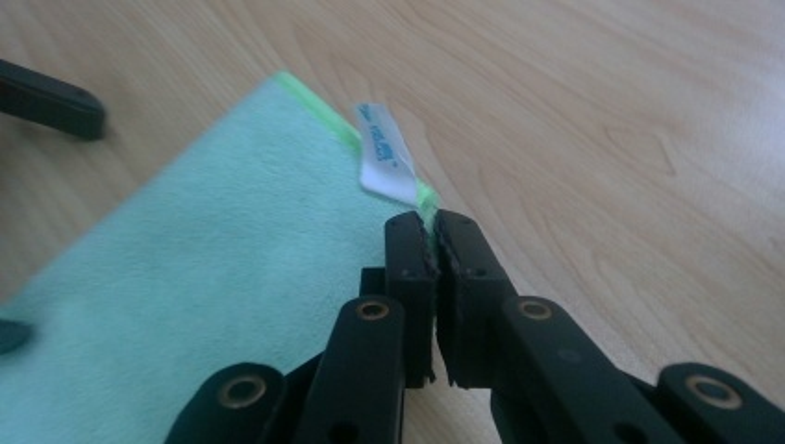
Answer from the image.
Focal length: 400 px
Judging by the image, how wide do you think the white care label near (387,178) is? Give it in centimeters.
Answer: Roughly 1.9cm.
the green microfibre cloth near (206,283) vs the white care label near (387,178), which is further away
Answer: The white care label is the farther one.
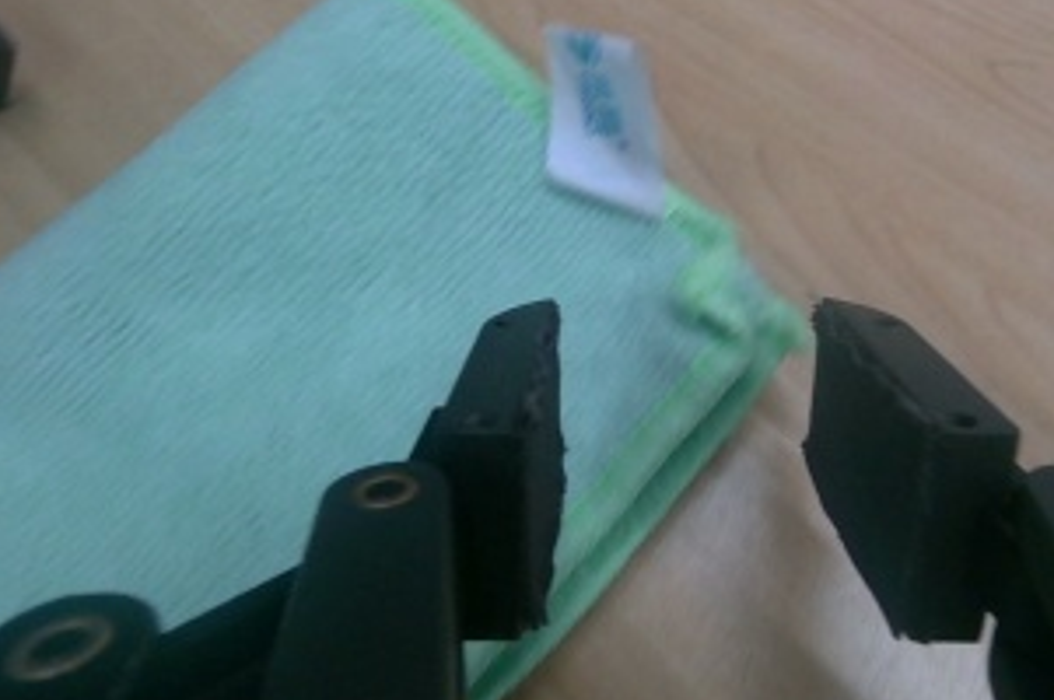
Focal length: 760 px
Judging by the image, how wide do you think the white tag near (604,131) is? Give it in centimeters.
Answer: Roughly 2.2cm.
the white tag near (604,131) vs the green microfibre cloth near (204,351), which is further away
Answer: The white tag is the farther one.
